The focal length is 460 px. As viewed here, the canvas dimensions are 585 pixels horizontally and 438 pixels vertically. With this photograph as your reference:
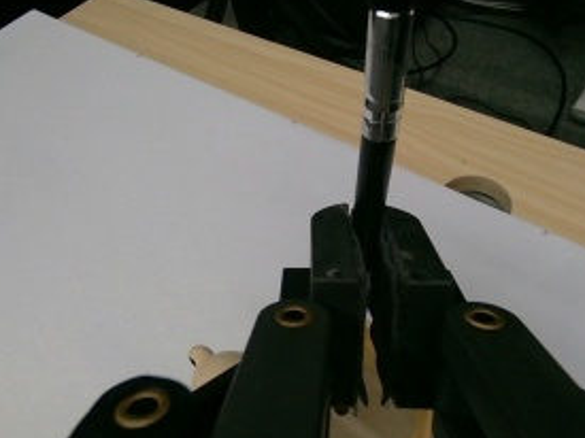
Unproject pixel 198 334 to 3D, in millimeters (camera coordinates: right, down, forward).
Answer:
(-54, 68, 274)

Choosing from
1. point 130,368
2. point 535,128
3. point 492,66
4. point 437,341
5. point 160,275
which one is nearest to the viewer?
point 437,341

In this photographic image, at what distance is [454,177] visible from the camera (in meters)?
0.331

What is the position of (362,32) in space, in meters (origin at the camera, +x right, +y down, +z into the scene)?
(0.222, -0.584, 1.426)

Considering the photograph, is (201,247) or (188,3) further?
(188,3)

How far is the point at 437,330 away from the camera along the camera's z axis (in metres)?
0.077

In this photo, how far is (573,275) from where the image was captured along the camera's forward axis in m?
0.251

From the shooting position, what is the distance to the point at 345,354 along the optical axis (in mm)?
81

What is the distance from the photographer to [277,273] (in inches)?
11.38

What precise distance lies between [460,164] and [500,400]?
30.6 cm

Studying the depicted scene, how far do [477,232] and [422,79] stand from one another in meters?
1.203

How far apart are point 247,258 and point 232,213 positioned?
0.129ft

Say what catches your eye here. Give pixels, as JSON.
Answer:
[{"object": "round grommet", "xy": [479, 188]}, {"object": "holder", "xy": [375, 400]}]

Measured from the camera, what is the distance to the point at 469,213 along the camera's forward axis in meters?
0.286

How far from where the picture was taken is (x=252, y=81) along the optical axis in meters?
0.441

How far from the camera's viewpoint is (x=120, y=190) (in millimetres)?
357

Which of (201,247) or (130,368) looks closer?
(130,368)

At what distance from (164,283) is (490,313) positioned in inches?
10.08
